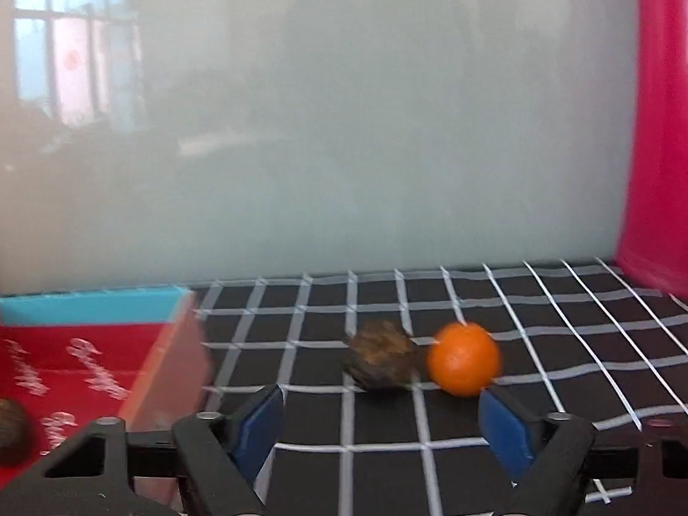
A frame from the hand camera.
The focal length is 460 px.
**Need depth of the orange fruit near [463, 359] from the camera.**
~23.3 cm

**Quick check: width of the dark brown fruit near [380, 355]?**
~4.3 cm

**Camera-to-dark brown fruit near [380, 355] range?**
~24.8 cm

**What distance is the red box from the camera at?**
~25.6 cm

